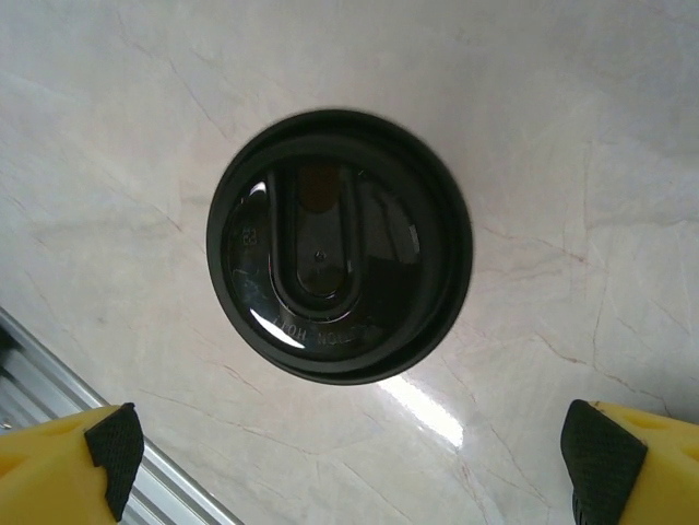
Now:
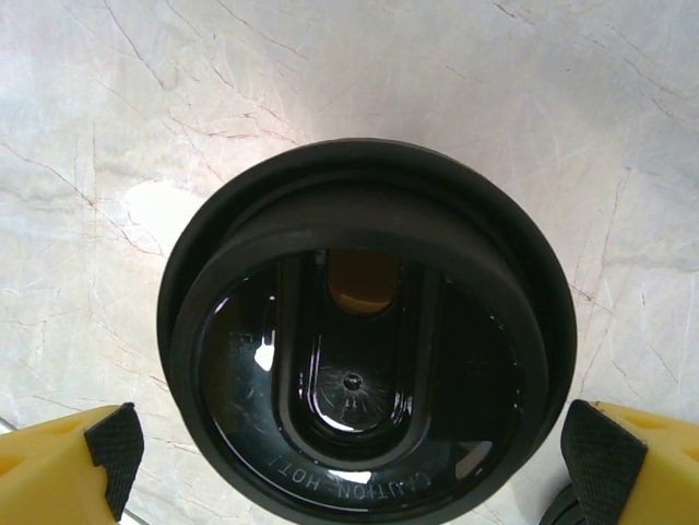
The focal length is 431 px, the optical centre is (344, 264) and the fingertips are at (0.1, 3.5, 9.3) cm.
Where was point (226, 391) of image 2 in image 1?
[243, 271]
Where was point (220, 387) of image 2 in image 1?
[240, 269]
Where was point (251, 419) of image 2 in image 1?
[259, 290]
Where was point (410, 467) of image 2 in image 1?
[360, 316]
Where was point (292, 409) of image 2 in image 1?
[281, 275]
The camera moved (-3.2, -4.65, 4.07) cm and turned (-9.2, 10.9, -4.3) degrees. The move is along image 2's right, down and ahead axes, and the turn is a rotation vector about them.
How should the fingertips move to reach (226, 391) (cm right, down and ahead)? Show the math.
In image 1: (243, 271)
Lens distortion: small
Corrected for the turn = (243, 271) rotated by (9.2, -10.9, 4.3) degrees = (152, 188)
Shift in y = 188 - 391 = -203 px
Pixels from centre = 188 - 264 = -76 px
Depth = (focal length * move down - pixels from centre * move ahead) / shift = (431 * (-4.65) - (-76) * 4.07) / (-203) = (-2004.15 - (-309.32)) / (-203) = -1694.83 / (-203) = 8.3 cm
Right of the camera = (x - centre x) * depth / focal length = (226 - 344) * 8.3 / 431 = -2.3 cm
Down from the camera = (y - centre y) * depth / focal length = (391 - 264) * 8.3 / 431 = 2.4 cm
From the fingertips = (right, down, depth) - fingertips = (-2.3, 2.4, 8.3) - (0.1, 3.5, 9.3) = (-2.4, -1.1, -1.0) cm
Is that point where the fingertips would close? maybe
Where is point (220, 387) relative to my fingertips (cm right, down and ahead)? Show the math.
In image 1: (240, 269)
Lens distortion: small
Corrected for the turn = (240, 269) rotated by (9.2, -10.9, 4.3) degrees = (148, 185)
Shift in y = 185 - 387 = -202 px
Pixels from centre = 185 - 264 = -79 px
Depth = (focal length * move down - pixels from centre * move ahead) / shift = (431 * (-4.65) - (-79) * 4.07) / (-202) = (-2004.15 - (-321.53)) / (-202) = -1682.62 / (-202) = 8.3 cm
Right of the camera = (x - centre x) * depth / focal length = (220 - 344) * 8.3 / 431 = -2.4 cm
Down from the camera = (y - centre y) * depth / focal length = (387 - 264) * 8.3 / 431 = 2.4 cm
From the fingertips = (right, down, depth) - fingertips = (-2.4, 2.4, 8.3) - (0.1, 3.5, 9.3) = (-2.5, -1.1, -1.0) cm
Is that point where the fingertips would close? maybe
